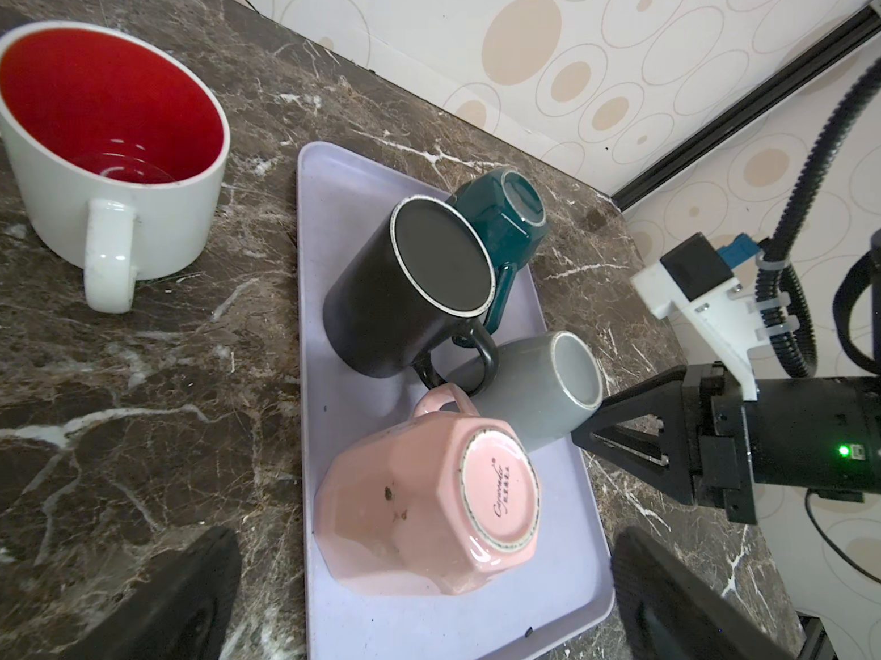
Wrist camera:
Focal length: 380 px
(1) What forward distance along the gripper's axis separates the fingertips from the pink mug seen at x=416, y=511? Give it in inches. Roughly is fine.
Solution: 2 in
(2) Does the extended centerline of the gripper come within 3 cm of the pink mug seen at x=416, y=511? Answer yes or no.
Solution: No
